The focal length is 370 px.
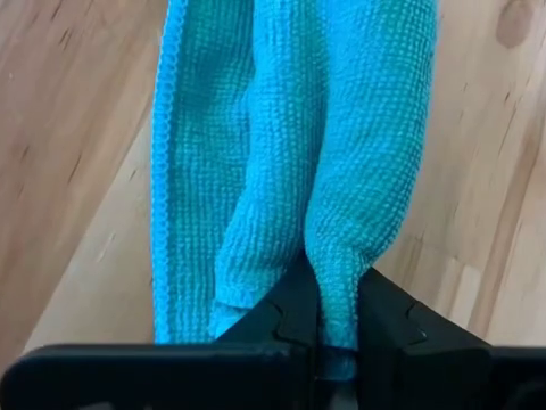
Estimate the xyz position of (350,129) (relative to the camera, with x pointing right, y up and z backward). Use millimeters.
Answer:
(19, 18, -89)

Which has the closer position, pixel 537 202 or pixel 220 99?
pixel 220 99

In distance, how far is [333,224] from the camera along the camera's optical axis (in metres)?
0.09

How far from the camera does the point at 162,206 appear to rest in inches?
3.79

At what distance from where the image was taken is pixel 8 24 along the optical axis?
10.1 cm

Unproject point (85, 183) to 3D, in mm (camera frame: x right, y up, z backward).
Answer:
(-52, 6, -106)

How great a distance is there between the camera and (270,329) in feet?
0.21

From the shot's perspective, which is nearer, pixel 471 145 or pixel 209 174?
pixel 209 174

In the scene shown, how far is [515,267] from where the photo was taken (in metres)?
0.13

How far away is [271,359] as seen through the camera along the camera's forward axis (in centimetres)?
3.5

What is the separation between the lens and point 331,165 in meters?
0.09

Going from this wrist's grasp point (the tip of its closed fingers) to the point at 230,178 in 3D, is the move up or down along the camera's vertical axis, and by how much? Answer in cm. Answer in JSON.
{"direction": "up", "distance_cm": 2.7}

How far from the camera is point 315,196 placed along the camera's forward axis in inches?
3.58

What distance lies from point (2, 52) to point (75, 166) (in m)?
0.03

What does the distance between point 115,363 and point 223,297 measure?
59 millimetres

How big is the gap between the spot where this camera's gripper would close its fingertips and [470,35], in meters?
0.10

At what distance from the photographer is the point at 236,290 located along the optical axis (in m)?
0.09

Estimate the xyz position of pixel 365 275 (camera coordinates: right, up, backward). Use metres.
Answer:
(0.022, -0.017, -0.087)

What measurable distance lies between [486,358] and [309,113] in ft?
0.23

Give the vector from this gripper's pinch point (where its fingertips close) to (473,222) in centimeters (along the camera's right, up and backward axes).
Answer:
(5.4, 1.4, -1.9)

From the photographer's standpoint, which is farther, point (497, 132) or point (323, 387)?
point (497, 132)

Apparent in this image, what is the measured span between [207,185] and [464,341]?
69 millimetres

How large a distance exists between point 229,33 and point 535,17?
12.0 centimetres

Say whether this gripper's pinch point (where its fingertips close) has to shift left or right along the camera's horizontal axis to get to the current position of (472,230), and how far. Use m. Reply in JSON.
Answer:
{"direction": "right", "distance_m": 0.054}

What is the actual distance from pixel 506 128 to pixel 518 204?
29 mm
